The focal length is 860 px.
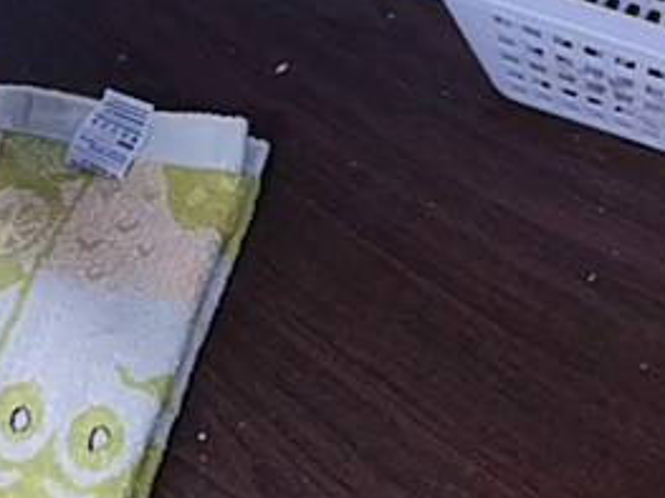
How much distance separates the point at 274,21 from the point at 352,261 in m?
0.127

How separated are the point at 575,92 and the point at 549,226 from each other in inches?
1.99

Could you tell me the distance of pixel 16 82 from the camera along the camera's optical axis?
39.0 centimetres

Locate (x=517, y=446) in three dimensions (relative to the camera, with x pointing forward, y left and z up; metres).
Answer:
(0.274, -0.059, -0.066)

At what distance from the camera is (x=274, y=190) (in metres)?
0.336

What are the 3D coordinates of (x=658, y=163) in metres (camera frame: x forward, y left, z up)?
(0.310, -0.124, 0.032)

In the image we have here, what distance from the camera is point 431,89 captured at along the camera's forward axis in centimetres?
34.5

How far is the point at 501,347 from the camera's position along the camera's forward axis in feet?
0.954

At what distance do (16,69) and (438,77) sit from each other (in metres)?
0.205

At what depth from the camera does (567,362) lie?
283mm

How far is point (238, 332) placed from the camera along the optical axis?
0.312 meters

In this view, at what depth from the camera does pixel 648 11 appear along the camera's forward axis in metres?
0.337

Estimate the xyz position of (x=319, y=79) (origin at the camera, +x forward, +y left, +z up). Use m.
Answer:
(0.358, 0.006, 0.071)

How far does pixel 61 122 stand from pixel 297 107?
100 millimetres

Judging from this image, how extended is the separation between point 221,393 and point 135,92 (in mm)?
147

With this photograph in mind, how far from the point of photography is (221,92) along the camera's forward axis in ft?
1.191

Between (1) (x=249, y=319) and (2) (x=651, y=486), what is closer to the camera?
(2) (x=651, y=486)

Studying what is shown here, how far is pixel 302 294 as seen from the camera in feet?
1.031

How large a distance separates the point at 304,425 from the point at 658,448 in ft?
0.389
